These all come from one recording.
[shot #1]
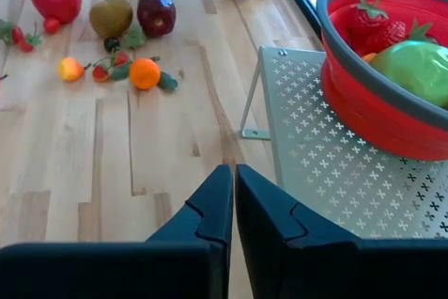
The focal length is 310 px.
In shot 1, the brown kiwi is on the left.
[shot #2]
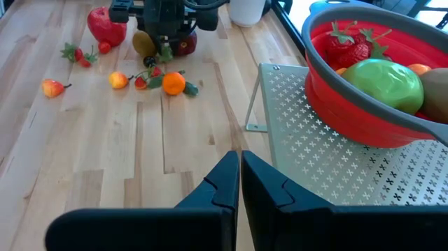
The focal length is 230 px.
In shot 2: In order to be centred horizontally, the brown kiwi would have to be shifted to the right.
